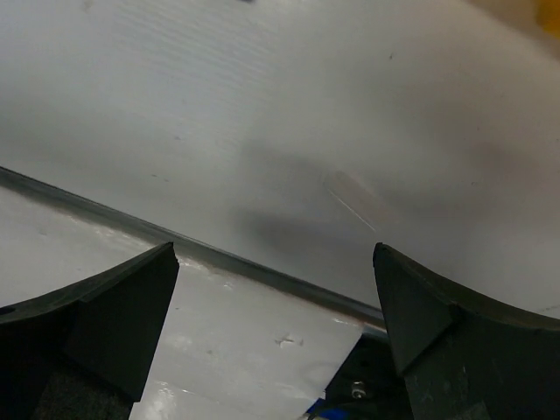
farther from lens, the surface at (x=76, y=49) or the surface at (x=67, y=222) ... The surface at (x=67, y=222)
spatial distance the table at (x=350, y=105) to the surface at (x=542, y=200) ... 109 mm
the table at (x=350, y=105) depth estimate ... 164 mm
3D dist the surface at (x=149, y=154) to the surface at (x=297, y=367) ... 178 mm
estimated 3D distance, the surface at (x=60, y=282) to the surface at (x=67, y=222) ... 54 mm
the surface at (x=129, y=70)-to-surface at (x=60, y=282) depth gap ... 69 mm
